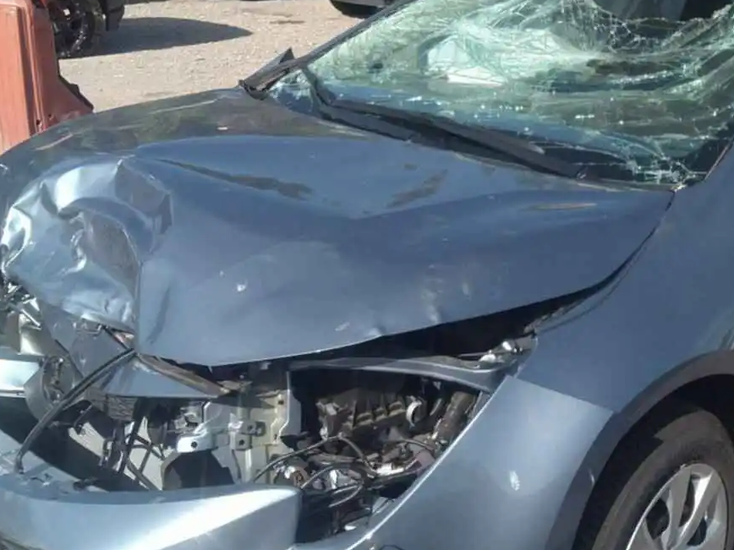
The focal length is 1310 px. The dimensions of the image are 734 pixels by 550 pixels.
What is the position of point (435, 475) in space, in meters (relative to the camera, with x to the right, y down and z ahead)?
(0.13, 0.38, 2.48)

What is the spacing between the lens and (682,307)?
107 inches

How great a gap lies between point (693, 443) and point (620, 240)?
480 mm

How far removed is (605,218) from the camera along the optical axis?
2798 mm

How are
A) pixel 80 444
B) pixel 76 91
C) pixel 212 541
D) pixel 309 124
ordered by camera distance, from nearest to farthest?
pixel 212 541, pixel 80 444, pixel 309 124, pixel 76 91

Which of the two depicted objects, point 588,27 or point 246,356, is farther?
point 588,27

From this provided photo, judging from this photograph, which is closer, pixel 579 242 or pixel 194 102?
pixel 579 242

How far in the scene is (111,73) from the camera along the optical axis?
37.3 feet

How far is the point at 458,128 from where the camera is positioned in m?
3.37

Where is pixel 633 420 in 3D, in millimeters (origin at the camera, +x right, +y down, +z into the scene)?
(533, 291, 2589)

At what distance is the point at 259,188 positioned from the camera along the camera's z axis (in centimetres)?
298

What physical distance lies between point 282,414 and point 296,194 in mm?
538

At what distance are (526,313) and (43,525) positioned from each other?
1.01 m

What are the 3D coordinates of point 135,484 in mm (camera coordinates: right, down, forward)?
(-463, 424, 2734)

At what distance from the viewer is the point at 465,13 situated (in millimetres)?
4192

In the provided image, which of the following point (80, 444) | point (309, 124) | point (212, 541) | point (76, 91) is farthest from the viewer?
point (76, 91)

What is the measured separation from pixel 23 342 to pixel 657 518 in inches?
61.7

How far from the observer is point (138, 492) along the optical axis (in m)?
2.54

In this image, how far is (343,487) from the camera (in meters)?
2.54

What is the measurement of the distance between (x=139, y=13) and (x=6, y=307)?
41.3ft

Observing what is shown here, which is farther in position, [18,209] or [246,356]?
[18,209]

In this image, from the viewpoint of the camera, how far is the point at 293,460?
2.59m

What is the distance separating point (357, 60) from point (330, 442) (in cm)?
180
